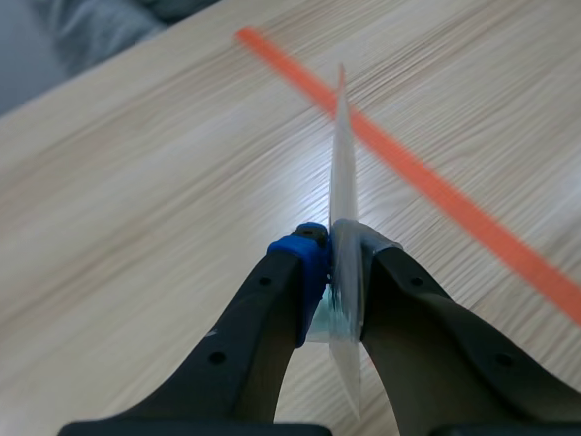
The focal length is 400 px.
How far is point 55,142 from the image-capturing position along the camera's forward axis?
0.353 m

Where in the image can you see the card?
(344, 227)

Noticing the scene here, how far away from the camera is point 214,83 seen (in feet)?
1.193

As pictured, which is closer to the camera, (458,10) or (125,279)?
(125,279)

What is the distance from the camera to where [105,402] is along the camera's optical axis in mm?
229

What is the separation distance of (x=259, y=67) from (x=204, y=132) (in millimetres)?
87

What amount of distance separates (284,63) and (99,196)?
0.199 meters

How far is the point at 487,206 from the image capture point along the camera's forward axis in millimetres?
258

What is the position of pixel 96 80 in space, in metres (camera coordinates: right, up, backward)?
(-0.192, 0.137, -0.393)

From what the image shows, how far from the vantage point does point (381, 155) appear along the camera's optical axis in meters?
0.293

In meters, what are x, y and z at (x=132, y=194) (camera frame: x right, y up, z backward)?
(-0.123, 0.018, -0.309)

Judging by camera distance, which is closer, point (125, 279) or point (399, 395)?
point (399, 395)

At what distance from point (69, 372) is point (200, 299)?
9.0 cm

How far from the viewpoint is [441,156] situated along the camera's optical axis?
0.933ft

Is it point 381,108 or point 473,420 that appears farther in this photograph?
point 381,108

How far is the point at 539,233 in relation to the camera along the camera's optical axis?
24.3 cm

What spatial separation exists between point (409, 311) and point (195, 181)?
0.805ft

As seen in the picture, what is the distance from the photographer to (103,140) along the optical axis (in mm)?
345
